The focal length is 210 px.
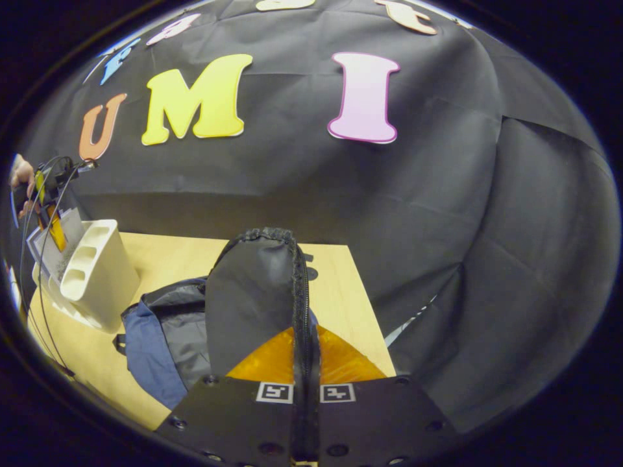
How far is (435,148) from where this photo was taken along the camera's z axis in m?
0.466

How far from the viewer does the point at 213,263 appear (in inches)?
21.57

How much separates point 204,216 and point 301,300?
0.571 metres

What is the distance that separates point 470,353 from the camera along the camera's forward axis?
43.8 cm

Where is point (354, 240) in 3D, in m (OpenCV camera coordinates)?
(0.132, 0.021, 0.644)

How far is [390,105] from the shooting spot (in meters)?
0.413

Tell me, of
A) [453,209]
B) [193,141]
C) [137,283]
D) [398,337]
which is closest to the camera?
[137,283]

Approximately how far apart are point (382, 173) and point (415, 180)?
0.097m

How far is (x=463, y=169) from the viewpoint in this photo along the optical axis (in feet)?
1.586

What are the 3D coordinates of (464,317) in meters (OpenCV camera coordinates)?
(0.517, 0.297, 0.522)

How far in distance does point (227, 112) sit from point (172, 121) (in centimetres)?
17.8

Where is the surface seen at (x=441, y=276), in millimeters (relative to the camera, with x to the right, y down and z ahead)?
(465, 160, 645)

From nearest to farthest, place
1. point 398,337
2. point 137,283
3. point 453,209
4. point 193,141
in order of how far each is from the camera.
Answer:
point 137,283 < point 193,141 < point 453,209 < point 398,337

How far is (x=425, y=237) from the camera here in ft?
1.941

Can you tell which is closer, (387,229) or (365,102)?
(365,102)

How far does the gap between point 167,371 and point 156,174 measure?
604 millimetres

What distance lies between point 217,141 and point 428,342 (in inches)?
41.60

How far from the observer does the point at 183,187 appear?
53.4 cm

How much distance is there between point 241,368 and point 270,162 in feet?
1.682

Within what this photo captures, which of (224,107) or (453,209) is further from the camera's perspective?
(453,209)

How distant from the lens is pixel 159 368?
216 millimetres

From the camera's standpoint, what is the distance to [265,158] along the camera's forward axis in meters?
0.499

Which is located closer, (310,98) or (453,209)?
(310,98)
